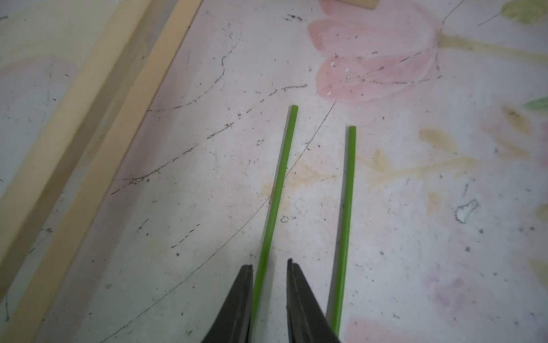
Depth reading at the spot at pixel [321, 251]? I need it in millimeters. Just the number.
119

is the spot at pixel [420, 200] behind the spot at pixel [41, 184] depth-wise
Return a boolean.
true

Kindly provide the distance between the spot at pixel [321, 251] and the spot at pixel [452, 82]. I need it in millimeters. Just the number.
149

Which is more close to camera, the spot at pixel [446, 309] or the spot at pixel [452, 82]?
spot at pixel [446, 309]

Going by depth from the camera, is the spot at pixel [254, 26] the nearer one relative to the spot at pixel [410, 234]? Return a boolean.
false

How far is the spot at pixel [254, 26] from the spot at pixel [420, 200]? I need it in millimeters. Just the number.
169

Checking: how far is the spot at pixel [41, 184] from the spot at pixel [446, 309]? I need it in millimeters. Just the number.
218

